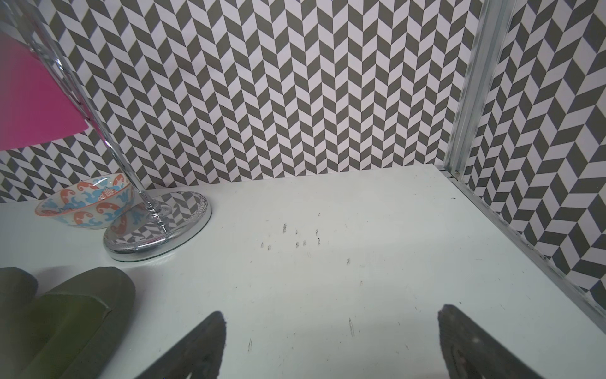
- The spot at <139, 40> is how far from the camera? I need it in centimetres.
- roughly 36.0 centimetres
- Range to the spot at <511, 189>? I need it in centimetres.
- roughly 35.2 centimetres
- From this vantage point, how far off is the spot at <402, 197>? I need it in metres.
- roughly 0.384 metres
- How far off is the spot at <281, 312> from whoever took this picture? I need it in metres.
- roughly 0.224 metres
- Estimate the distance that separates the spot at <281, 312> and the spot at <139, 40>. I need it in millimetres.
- roughly 464 millimetres
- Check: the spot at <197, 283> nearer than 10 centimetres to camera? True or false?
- false
